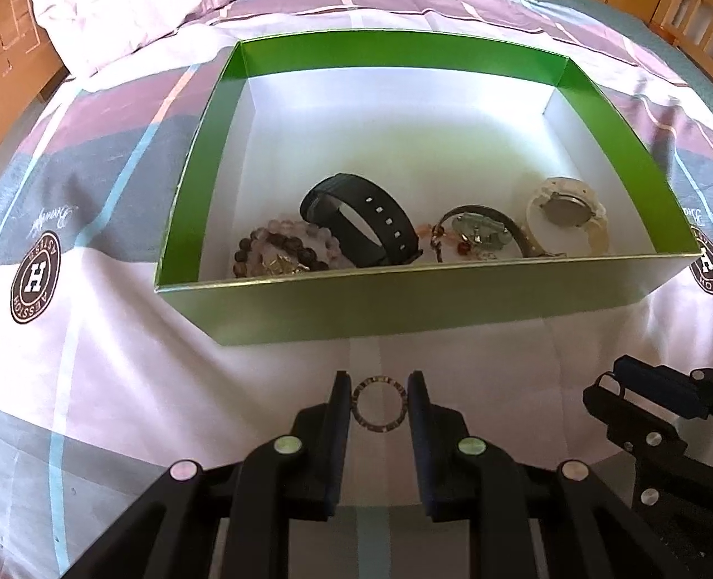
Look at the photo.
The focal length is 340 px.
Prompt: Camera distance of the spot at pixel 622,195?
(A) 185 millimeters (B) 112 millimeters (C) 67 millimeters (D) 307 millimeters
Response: (A)

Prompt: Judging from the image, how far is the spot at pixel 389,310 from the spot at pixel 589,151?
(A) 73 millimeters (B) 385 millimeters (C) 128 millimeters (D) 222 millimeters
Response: (D)

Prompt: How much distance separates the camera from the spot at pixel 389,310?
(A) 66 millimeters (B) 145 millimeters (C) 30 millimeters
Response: (B)

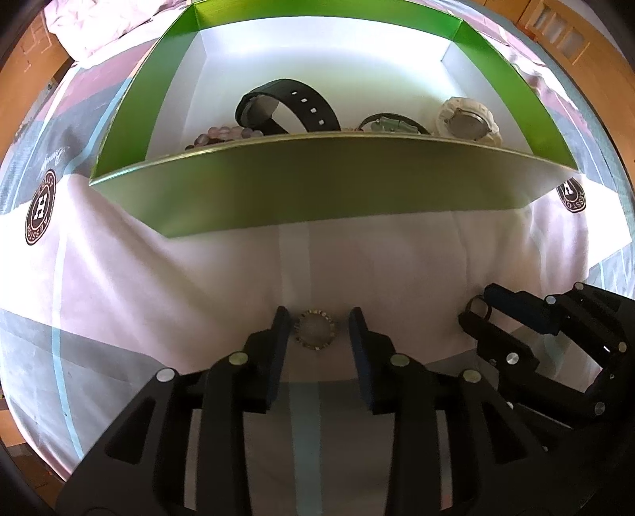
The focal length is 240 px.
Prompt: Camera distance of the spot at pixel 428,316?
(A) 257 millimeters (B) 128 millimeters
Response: (B)

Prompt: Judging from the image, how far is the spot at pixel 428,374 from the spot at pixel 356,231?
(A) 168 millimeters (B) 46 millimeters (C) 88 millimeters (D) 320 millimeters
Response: (C)

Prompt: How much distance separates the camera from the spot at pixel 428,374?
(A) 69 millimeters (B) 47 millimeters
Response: (A)

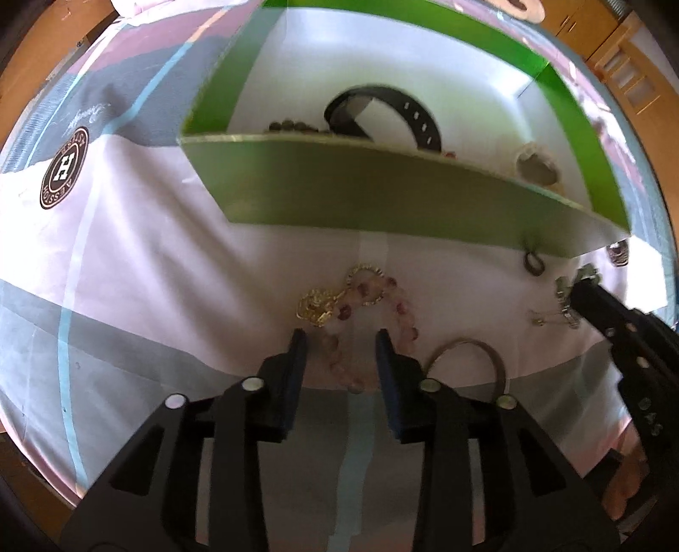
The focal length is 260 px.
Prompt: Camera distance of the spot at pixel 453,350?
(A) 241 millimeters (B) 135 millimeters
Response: (B)

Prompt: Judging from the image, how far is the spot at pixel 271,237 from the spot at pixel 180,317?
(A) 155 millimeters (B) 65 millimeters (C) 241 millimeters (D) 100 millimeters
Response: (B)

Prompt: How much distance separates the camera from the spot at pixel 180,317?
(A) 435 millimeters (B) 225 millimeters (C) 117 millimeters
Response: (C)

